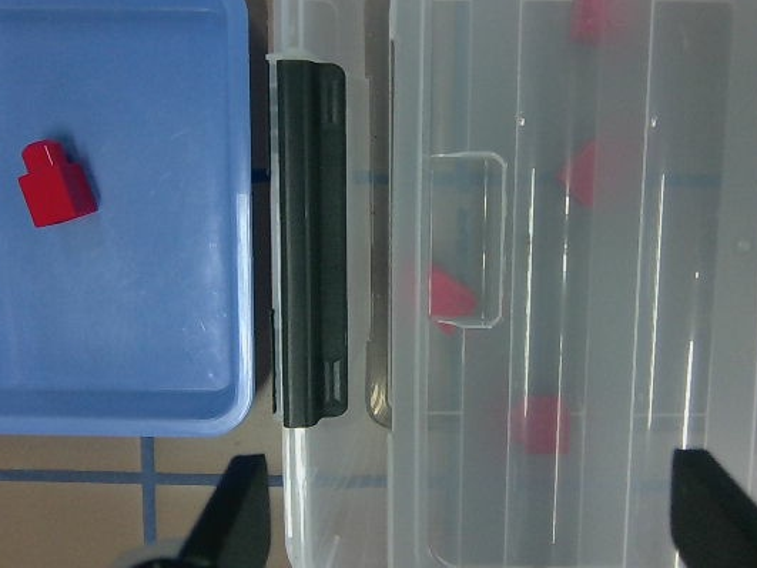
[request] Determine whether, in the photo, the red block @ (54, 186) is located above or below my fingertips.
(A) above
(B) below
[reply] (A)
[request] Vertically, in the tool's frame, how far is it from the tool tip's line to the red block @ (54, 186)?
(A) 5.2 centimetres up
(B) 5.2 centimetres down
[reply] (A)
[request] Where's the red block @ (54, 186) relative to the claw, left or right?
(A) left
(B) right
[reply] (A)
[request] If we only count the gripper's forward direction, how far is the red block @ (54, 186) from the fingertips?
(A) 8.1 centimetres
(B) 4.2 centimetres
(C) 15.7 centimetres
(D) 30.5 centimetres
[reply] (D)
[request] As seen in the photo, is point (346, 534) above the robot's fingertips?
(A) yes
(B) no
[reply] (B)
